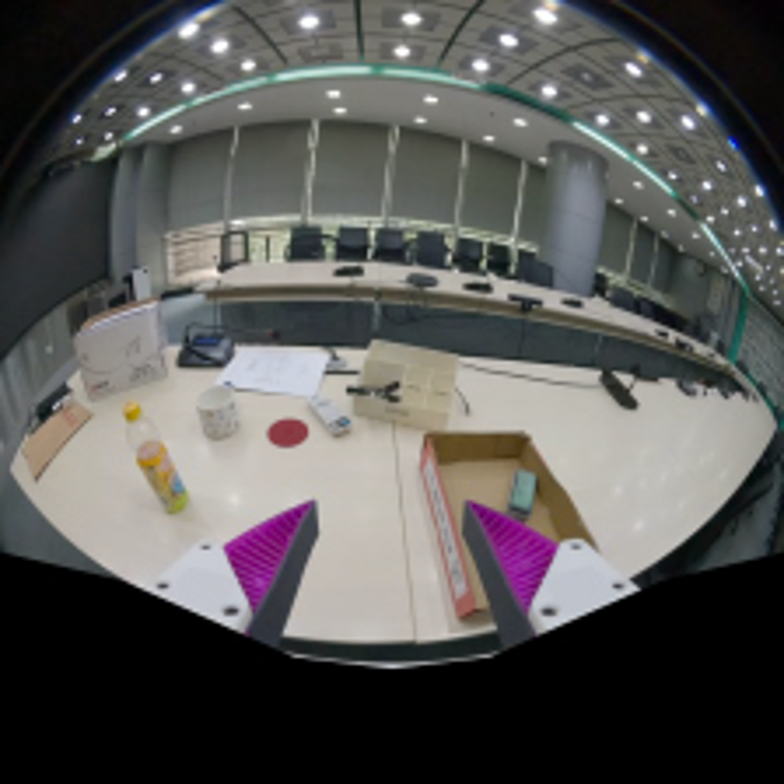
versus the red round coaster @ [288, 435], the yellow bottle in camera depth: closer
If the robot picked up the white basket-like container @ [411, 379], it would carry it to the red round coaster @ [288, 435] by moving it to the left in the frame.
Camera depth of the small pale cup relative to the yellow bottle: farther.
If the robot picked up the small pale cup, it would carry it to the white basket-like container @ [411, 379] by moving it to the right in the frame.
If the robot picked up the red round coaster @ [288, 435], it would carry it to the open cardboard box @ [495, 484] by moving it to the right in the frame.
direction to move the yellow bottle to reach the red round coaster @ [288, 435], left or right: right
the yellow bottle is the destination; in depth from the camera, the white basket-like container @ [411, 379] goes closer
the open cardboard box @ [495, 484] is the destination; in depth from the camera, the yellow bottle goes farther
